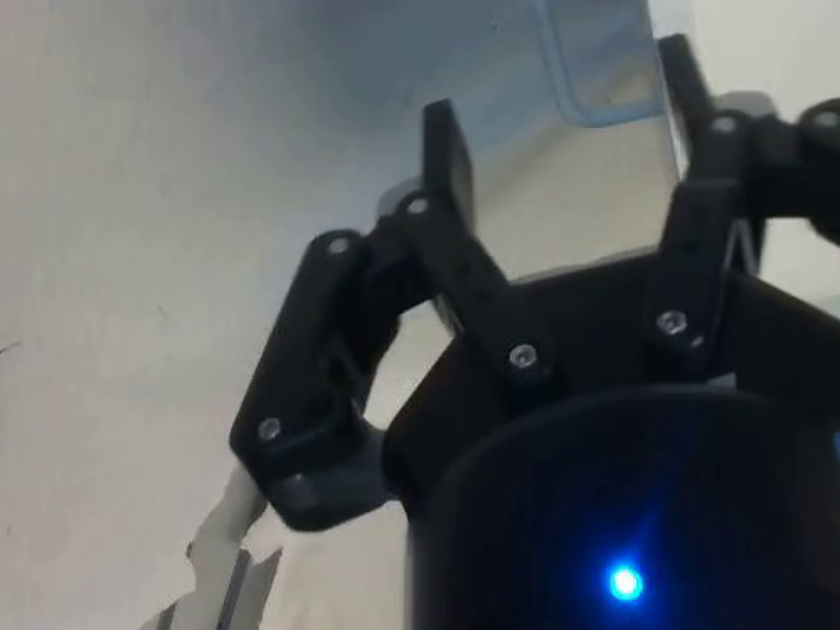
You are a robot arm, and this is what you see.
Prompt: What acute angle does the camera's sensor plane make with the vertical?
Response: about 52 deg

